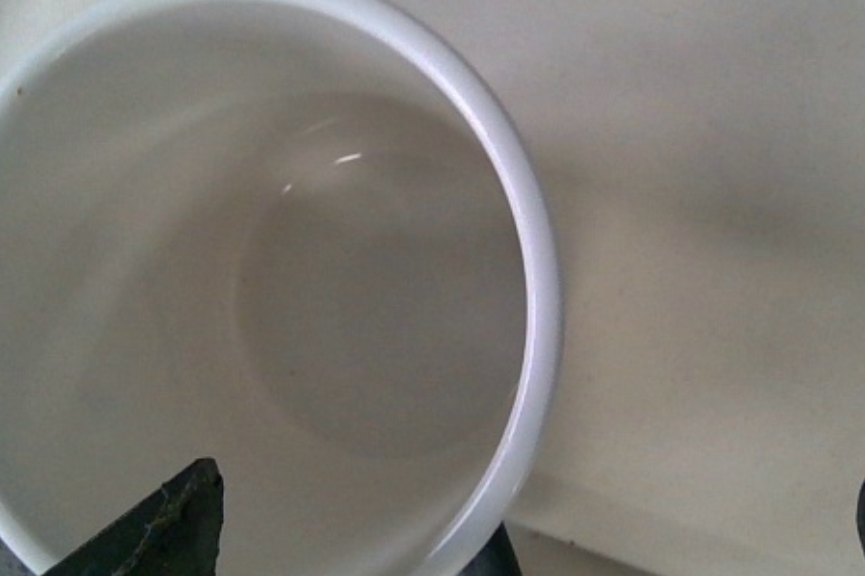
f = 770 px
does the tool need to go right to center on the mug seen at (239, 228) nope
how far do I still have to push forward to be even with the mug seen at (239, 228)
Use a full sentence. Along where the gripper points, the separation between its tips and the mug seen at (239, 228) is 3.8 in.
